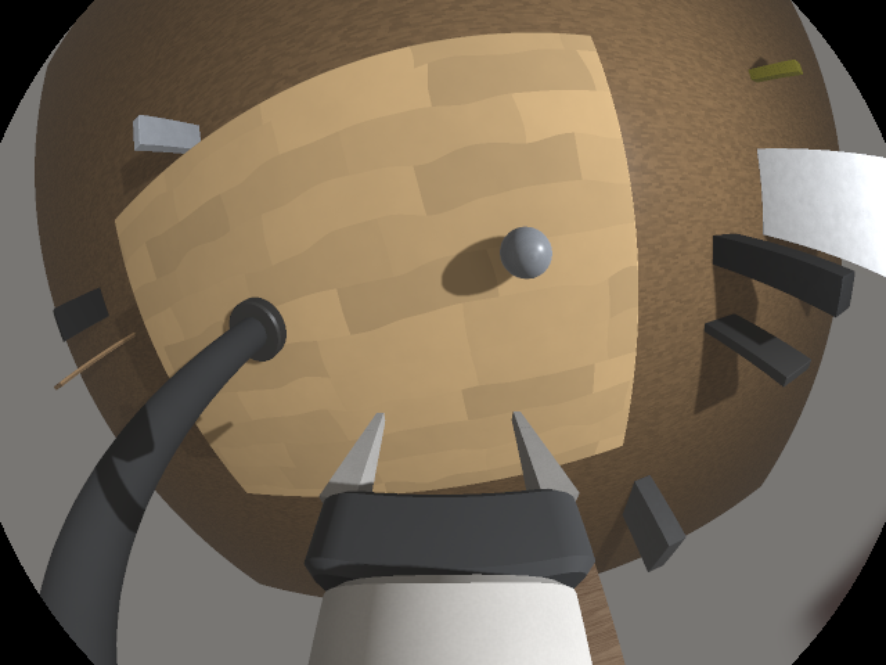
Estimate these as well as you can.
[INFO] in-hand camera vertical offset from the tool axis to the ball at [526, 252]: up 55 mm
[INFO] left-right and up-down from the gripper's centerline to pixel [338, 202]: left 125 mm / up 108 mm
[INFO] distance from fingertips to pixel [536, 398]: 303 mm
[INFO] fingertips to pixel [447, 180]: 261 mm
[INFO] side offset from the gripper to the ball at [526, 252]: right 78 mm
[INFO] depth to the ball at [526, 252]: 278 mm
